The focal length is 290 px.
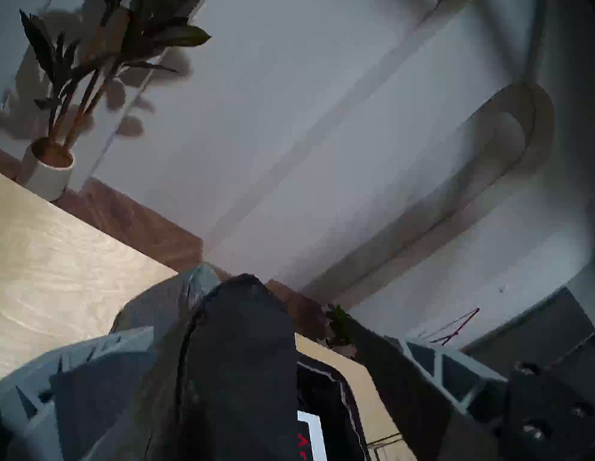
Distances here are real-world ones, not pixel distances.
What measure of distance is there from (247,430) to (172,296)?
16.0 cm

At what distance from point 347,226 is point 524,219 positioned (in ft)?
4.509

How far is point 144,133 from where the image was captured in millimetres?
1426

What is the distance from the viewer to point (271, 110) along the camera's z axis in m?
1.512

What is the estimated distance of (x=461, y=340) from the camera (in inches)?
145.66

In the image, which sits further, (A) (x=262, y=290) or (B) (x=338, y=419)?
(B) (x=338, y=419)

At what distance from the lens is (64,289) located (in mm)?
314

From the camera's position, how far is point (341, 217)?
5.876 feet

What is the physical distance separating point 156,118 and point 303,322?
5.642 feet

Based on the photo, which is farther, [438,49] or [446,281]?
[446,281]

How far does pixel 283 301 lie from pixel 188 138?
1335mm

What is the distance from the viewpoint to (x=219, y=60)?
1310 millimetres

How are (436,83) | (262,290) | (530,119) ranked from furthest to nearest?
1. (530,119)
2. (436,83)
3. (262,290)

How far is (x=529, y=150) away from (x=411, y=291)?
1354mm

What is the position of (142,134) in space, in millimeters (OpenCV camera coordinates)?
(-802, -518, 1427)

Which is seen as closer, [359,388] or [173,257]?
[359,388]

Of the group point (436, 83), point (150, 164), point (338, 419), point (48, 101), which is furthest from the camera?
point (150, 164)

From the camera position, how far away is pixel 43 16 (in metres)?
0.840

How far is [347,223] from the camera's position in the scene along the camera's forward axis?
6.855ft

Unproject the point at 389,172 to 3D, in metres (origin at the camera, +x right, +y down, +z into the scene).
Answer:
(0.514, -0.324, 1.655)

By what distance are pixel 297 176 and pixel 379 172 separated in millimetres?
451

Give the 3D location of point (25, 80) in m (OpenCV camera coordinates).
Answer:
(-1.134, -0.664, 0.952)

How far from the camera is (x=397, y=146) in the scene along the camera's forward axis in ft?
5.144
